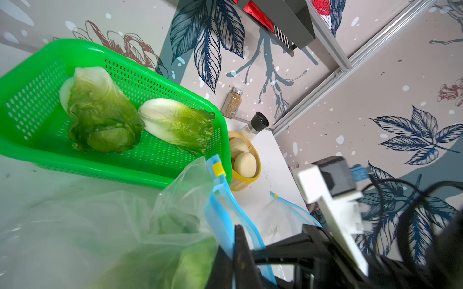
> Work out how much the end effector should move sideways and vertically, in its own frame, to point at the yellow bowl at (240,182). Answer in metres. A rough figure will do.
It's 0.03m right and 0.21m down in the gripper's frame.
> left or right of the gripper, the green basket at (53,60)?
That's left.
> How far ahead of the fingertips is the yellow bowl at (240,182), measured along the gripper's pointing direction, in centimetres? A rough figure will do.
I'd say 30cm.
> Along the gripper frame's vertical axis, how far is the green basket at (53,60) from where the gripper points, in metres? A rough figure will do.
It's 0.08m up.
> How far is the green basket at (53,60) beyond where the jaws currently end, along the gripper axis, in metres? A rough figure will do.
Approximately 0.24m.
